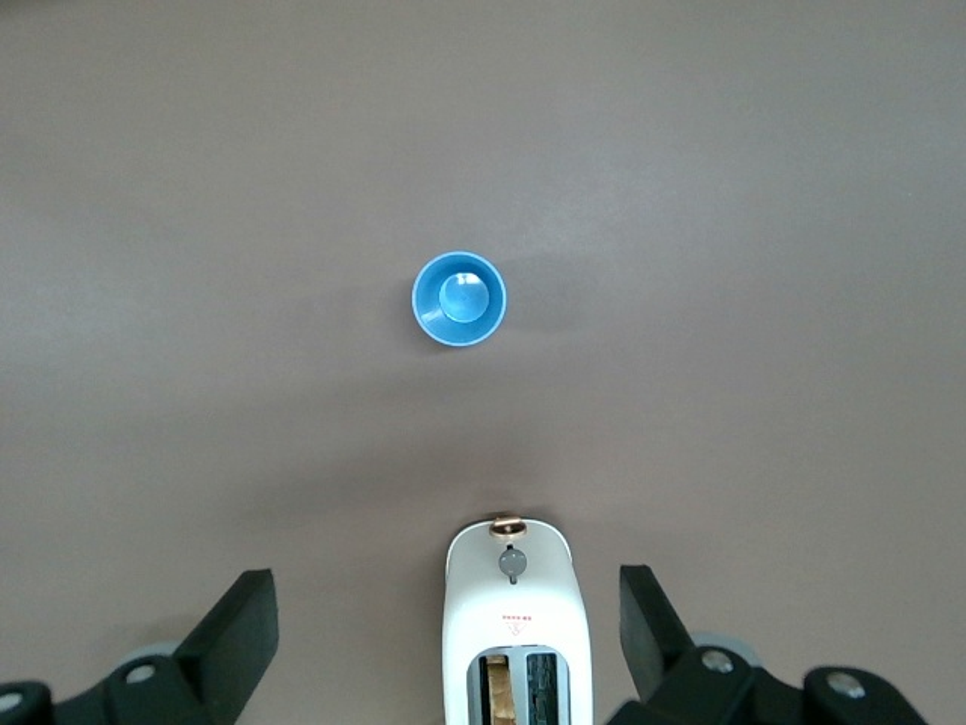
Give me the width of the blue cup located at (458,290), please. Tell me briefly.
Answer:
Looks like 3.5 inches.
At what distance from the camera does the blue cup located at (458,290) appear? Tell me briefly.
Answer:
About 23.5 inches from the camera.
